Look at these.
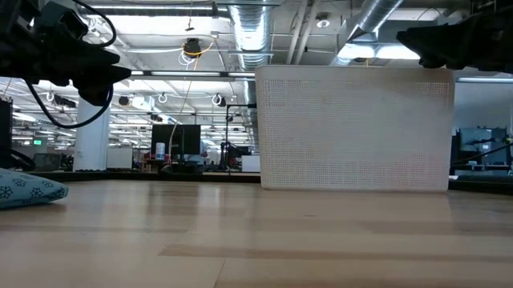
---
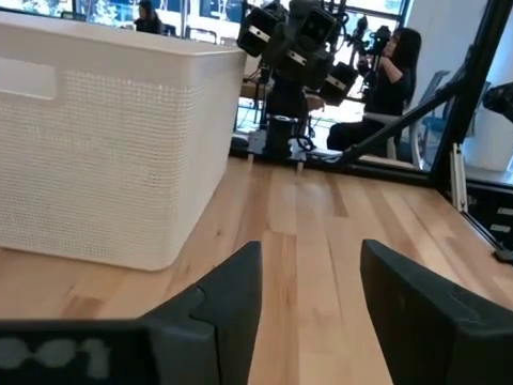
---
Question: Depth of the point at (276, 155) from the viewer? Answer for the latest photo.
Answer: The z-distance from the camera to the point at (276, 155) is 741 mm.

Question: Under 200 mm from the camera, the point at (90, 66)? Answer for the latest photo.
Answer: No

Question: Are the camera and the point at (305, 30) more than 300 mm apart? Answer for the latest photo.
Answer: Yes

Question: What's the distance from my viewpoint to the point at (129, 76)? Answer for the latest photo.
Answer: The range from the camera to the point at (129, 76) is 273 mm.

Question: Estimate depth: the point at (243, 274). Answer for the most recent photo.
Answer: The camera depth at the point at (243, 274) is 80 mm.

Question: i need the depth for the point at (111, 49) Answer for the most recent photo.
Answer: In camera coordinates, the point at (111, 49) has a depth of 264 mm.

